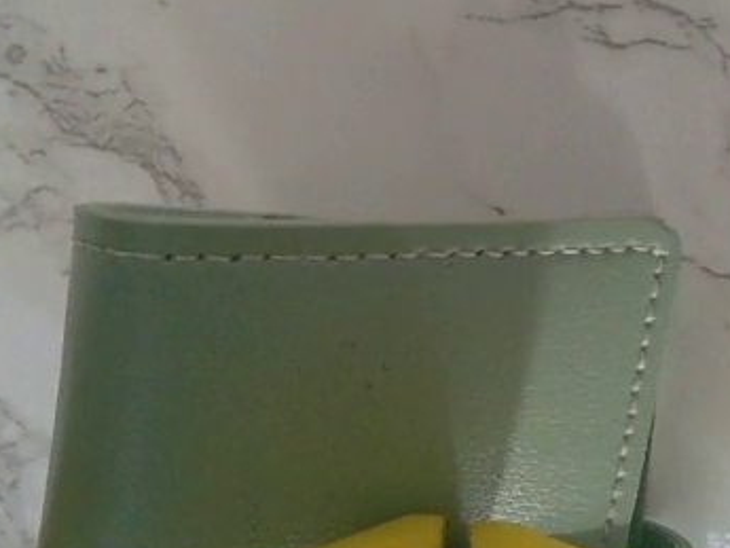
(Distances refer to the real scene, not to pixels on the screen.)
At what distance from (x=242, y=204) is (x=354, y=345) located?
0.219 ft

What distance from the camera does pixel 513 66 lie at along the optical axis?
0.118 meters

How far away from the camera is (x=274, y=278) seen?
83mm

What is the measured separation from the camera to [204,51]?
14.6cm

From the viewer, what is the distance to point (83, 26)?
159 millimetres

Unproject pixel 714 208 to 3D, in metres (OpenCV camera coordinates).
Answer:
(0.047, -0.009, 0.108)

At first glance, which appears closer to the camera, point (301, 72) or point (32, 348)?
point (301, 72)

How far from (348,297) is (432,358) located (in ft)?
0.040

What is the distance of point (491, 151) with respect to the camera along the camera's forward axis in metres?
0.122

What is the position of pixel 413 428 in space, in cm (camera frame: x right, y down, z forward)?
(0.5, 1.7, 9.2)

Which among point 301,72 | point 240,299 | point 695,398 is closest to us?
point 240,299

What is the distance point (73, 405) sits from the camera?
3.37 inches

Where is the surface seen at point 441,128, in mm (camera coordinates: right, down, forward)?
(12, -22, 126)

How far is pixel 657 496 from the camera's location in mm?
119

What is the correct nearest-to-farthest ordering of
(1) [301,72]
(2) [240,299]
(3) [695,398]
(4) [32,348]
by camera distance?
1. (2) [240,299]
2. (3) [695,398]
3. (1) [301,72]
4. (4) [32,348]

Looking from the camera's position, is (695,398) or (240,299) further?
(695,398)

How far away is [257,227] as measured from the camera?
82 mm

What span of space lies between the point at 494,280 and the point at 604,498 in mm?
34

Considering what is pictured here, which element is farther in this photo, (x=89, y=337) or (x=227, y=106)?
(x=227, y=106)

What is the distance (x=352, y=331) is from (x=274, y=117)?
0.065m

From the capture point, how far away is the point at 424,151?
5.04 inches
